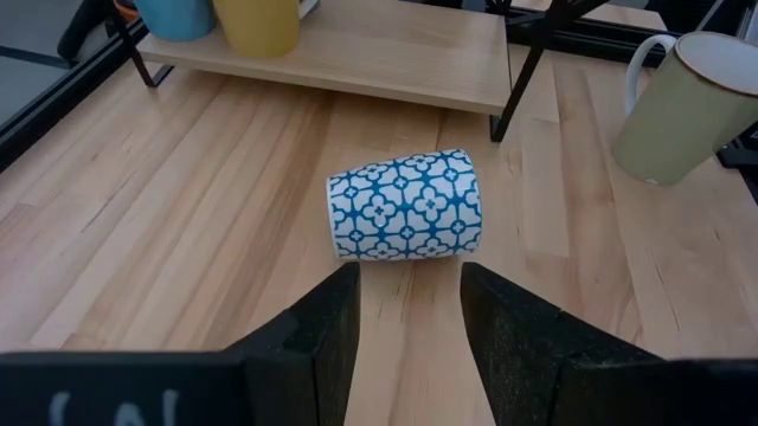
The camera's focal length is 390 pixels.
Question: Would the cream mug near [693, 111] sit on the left once the photo is rotated through 180 degrees?
Answer: yes

Question: A curtain is lowered over the photo from its top edge. Which of the blue-and-white patterned mug near [404, 201] or the cream mug near [693, 111] gets covered first?
Answer: the cream mug

Question: Panning a tight window horizontally from the cream mug near [693, 111] toward the blue-and-white patterned mug near [404, 201]: is that a pan to the left or right?
Answer: left

Question: Turn the image upside down: which of the blue-and-white patterned mug near [404, 201] or the cream mug near [693, 111] would now appear lower?
Answer: the cream mug

